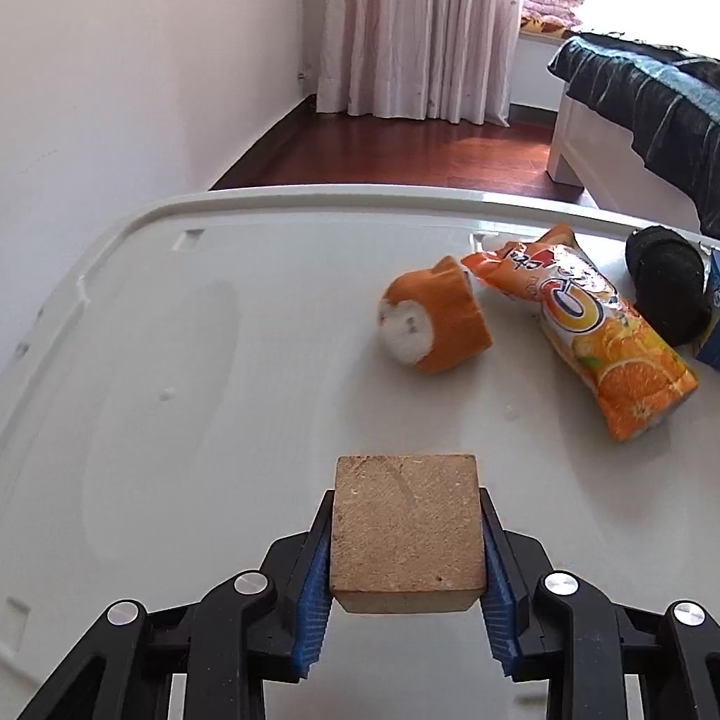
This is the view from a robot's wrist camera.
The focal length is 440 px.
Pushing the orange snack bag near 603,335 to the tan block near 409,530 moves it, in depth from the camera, closer
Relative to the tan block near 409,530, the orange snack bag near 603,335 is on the right in the image.
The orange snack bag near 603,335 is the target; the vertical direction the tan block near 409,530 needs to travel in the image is up.
